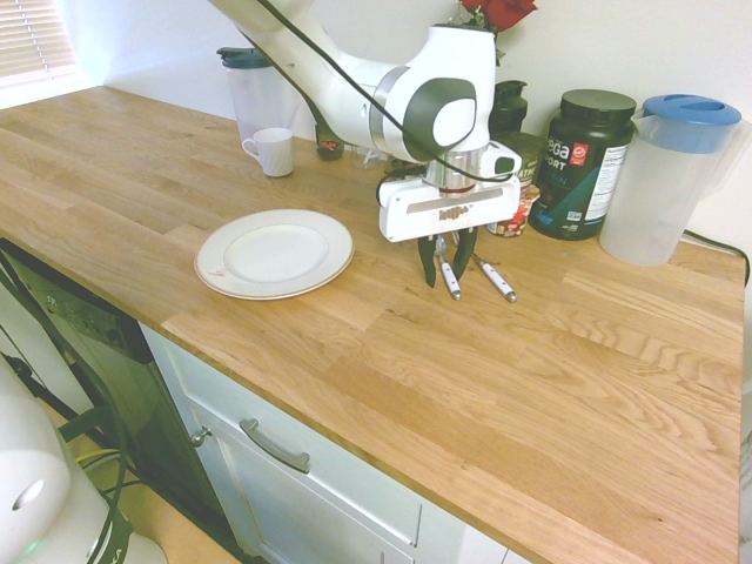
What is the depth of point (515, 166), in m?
0.589
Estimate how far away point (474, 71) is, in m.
0.489
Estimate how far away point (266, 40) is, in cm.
39.8
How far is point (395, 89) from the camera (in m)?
0.454
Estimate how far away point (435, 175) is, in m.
0.571
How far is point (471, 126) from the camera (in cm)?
49.7
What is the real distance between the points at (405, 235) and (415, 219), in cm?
2.6
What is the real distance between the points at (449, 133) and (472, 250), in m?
0.238
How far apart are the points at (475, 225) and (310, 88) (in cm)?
28.8
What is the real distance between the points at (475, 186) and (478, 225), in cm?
6.8
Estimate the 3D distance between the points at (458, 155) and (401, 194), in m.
0.084
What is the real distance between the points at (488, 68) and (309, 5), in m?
0.242
